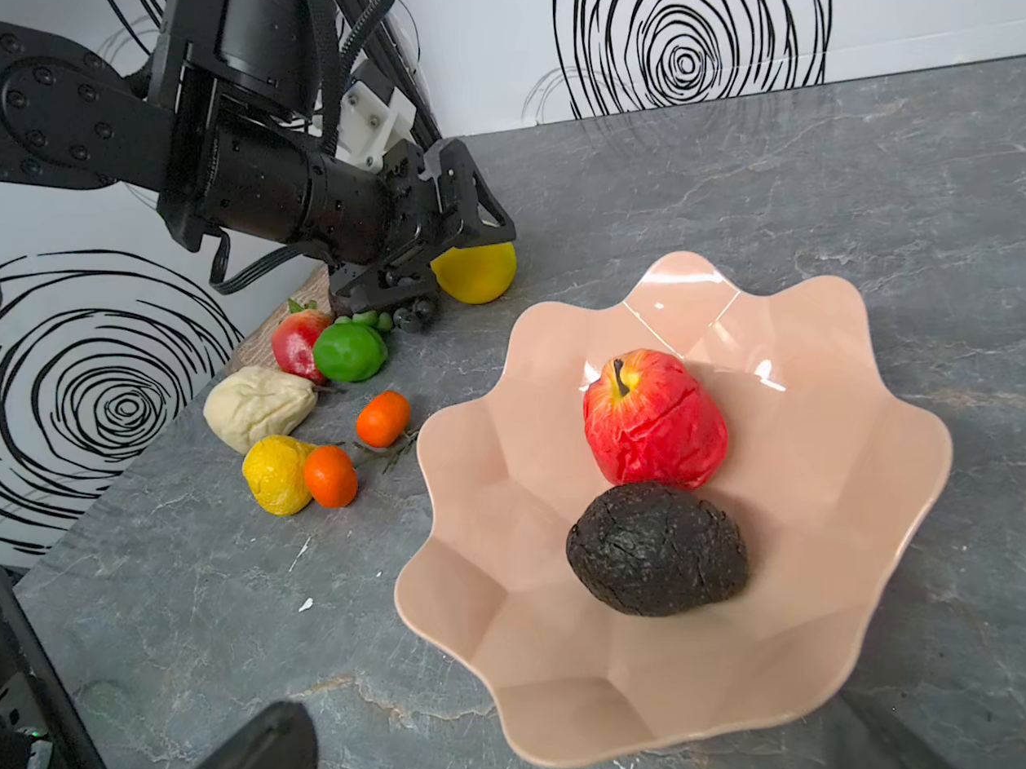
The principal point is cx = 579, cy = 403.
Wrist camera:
- Measured from the camera, what are the coordinates of the dark avocado along x right, y down, z forward? Please use millimeters.
= (38, 55, 230)
- What is the camera-relative position of the red apple, in millimeters, with the axes x right, y down, z forward?
= (40, 5, 259)
- camera frame is x right, y down, z forward. where is the yellow lemon, in millimeters?
= (-77, -110, 473)
